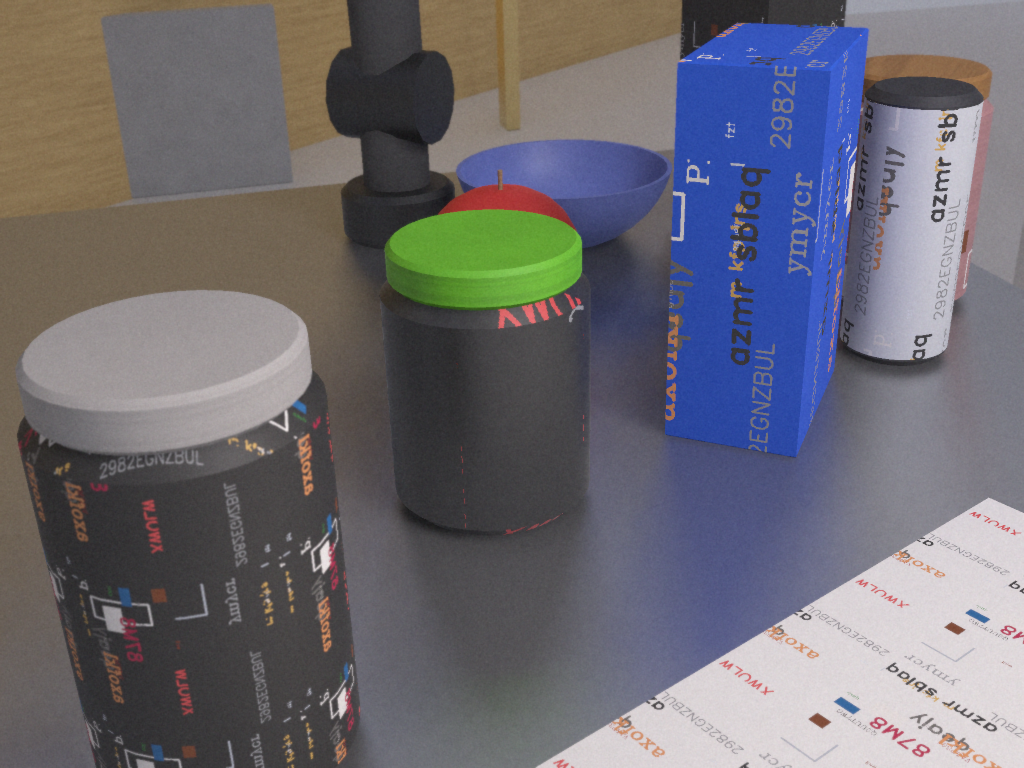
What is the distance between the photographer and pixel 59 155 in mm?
2871

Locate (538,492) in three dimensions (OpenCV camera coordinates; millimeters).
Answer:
(10, 42, 452)

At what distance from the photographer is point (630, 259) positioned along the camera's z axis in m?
0.739

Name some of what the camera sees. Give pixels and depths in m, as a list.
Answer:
- box (760, 230): 0.473 m
- bowl (578, 179): 0.825 m

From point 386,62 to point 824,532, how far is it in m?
0.421

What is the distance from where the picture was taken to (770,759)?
0.349 metres

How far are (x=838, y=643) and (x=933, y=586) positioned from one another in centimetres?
5.2

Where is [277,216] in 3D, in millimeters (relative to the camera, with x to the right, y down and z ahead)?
(-167, -119, 838)

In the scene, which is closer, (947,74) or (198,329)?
(198,329)

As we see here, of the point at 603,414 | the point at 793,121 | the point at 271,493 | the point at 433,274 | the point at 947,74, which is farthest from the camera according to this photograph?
the point at 947,74

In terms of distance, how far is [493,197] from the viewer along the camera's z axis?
1.987 ft

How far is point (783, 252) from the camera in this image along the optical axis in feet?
1.552

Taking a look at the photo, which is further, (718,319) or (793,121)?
(718,319)

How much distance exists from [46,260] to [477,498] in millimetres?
449

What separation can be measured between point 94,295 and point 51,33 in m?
2.361

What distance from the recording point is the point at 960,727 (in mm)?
359

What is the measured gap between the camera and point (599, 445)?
0.525m

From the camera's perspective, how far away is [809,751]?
352 millimetres
